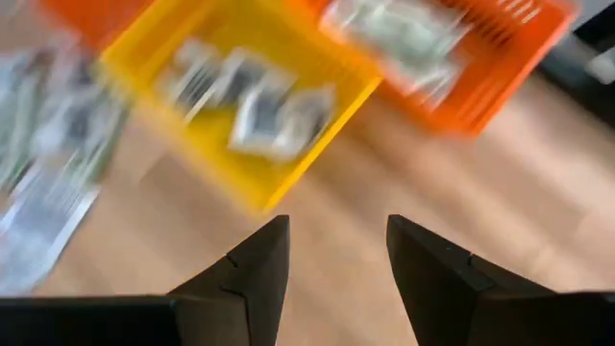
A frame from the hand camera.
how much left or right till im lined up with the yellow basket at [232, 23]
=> Left 7.7 cm
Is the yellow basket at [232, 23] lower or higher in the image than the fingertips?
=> Higher
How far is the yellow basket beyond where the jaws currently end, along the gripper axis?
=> Around 18.6 cm
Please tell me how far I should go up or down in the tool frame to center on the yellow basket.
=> Up 8.1 cm
